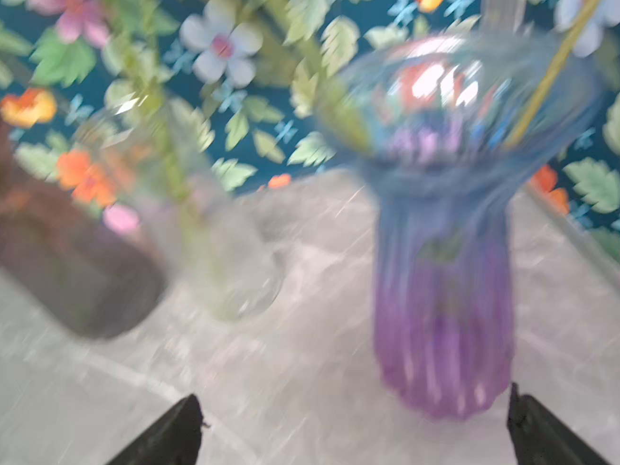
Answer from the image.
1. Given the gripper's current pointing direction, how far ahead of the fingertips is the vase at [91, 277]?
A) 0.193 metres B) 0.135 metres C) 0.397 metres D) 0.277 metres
A
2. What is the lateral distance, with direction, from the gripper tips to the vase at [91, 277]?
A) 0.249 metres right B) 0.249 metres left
B
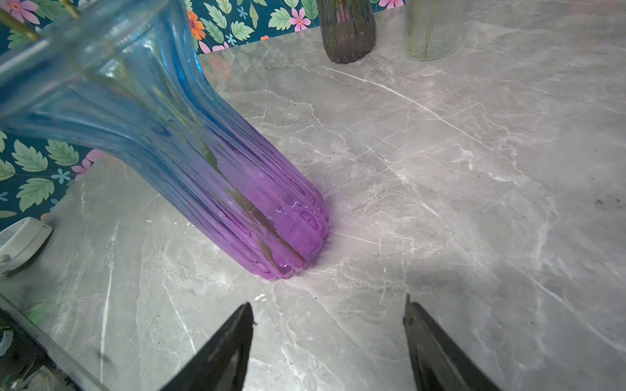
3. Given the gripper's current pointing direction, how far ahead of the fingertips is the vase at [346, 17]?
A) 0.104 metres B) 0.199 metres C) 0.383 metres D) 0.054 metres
C
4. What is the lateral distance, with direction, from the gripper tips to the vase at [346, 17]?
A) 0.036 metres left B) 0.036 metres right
B
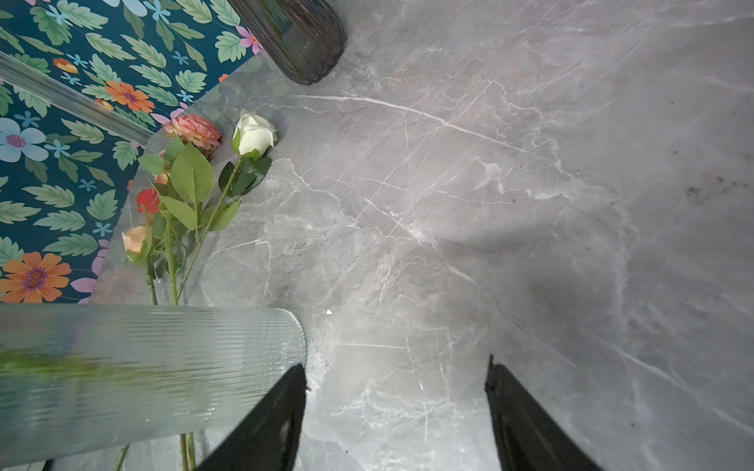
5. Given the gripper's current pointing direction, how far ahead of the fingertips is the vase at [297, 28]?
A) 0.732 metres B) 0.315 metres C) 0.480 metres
B
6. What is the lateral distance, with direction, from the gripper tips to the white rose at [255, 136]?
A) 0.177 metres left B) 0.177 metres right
A
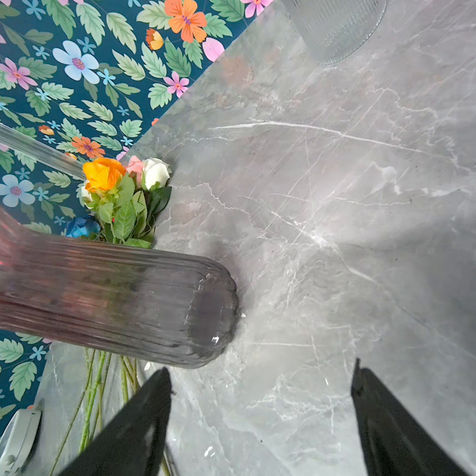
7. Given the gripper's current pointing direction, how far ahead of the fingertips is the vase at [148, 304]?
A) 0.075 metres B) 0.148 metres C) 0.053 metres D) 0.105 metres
D
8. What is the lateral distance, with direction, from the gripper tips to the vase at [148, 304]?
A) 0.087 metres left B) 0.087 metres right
A
